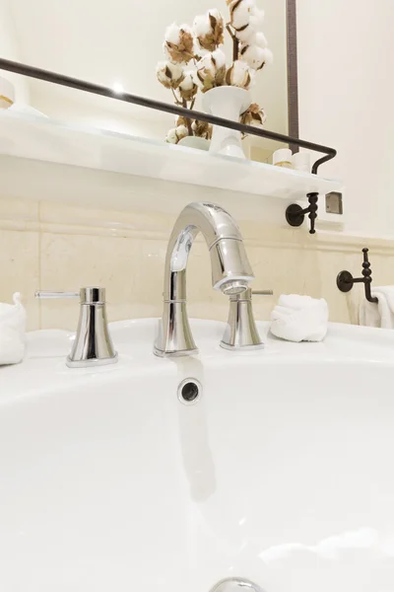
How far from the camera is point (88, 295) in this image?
1.41ft

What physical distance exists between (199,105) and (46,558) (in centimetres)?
85

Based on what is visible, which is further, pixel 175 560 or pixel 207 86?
pixel 207 86

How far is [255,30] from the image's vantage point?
27.8 inches

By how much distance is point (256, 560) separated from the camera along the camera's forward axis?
366 millimetres

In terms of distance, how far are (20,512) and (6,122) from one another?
489 millimetres

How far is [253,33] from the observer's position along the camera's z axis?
27.6 inches

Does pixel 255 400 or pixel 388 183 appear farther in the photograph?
pixel 388 183

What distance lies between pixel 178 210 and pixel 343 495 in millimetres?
556

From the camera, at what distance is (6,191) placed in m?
0.54

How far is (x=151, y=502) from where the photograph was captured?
0.37m

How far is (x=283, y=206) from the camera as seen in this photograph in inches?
31.0

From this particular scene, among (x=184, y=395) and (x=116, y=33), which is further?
(x=116, y=33)

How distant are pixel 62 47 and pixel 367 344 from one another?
2.73ft

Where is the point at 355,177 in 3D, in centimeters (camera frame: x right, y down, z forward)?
(45, -34, 91)

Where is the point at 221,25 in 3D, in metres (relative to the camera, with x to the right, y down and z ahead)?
(0.05, -0.57, 0.67)

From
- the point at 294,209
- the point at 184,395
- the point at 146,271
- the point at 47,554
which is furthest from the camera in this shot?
the point at 294,209

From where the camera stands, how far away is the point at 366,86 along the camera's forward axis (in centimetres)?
96

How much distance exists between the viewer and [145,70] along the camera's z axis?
0.72 metres

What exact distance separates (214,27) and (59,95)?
351 mm

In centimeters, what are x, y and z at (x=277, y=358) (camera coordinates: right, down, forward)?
(11, 9, 45)

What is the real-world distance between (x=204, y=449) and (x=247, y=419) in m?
0.07

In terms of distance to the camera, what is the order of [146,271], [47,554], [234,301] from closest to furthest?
[47,554]
[234,301]
[146,271]
